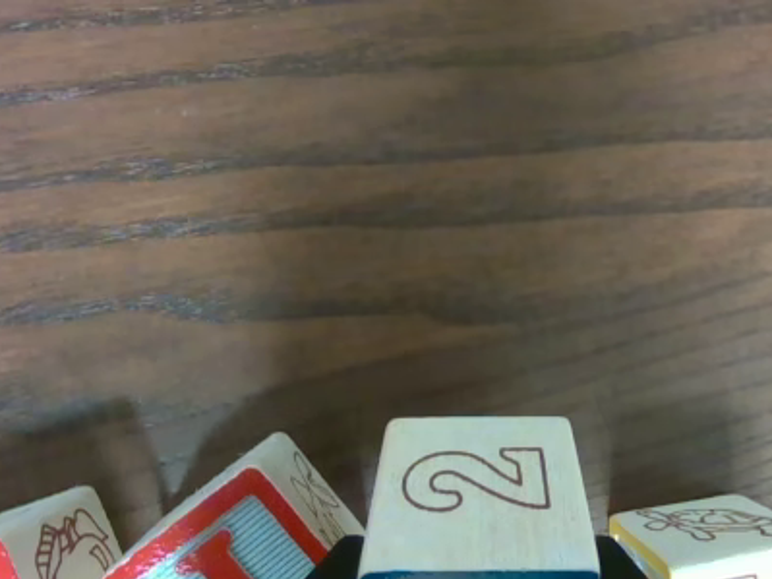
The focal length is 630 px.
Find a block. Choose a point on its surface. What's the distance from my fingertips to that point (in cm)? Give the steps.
Where the fingertips would meet: at (464, 571), depth ~ 9.5 cm
Block: at (480, 562), depth ~ 7.6 cm
Forward = object depth - fingertip depth = 7.6 - 9.5 = -1.9 cm
Right of the fingertips ~ 0.2 cm
Down from the fingertips ~ -0.8 cm
Total distance = sqrt(forward**2 + right**2 + down**2) = sqrt((-1.9)**2 + 0.2**2 + (-0.8)**2) = 2.1 cm
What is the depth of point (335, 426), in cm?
12.6
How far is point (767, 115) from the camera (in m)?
0.138
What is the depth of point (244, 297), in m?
0.123
